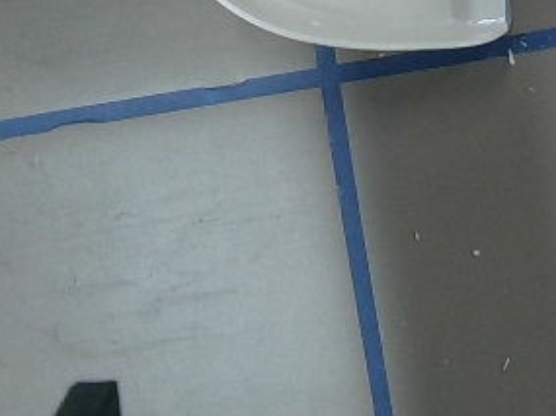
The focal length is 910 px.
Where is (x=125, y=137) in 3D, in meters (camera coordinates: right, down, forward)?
(-0.078, -0.036, 0.474)

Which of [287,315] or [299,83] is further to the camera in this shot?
[287,315]

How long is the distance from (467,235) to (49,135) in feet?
0.730

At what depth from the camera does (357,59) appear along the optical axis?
0.457m

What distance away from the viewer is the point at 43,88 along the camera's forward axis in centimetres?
47.0

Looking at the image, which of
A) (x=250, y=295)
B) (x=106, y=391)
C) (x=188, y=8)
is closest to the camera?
(x=106, y=391)

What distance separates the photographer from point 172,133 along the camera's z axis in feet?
1.548

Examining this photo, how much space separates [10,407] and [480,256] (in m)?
0.270

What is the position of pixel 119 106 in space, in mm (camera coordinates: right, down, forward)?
(-80, -52, 470)

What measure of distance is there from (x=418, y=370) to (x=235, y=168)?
0.148 m

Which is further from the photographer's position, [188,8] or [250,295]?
[250,295]

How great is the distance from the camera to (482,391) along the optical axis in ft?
1.635

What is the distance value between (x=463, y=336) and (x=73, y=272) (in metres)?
0.211

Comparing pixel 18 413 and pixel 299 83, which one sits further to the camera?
pixel 18 413

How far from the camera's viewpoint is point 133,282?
1.620 feet

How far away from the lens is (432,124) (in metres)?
0.462

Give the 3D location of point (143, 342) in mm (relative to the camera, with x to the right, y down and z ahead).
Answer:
(-72, 72, 503)

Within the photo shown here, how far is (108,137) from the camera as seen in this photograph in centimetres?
47.4

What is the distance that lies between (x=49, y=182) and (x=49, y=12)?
8.7 centimetres

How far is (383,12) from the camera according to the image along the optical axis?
446 mm

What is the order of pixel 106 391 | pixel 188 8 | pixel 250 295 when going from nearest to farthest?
pixel 106 391
pixel 188 8
pixel 250 295

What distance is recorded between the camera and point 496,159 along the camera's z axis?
46.5 centimetres

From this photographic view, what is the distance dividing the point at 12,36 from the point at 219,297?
171mm
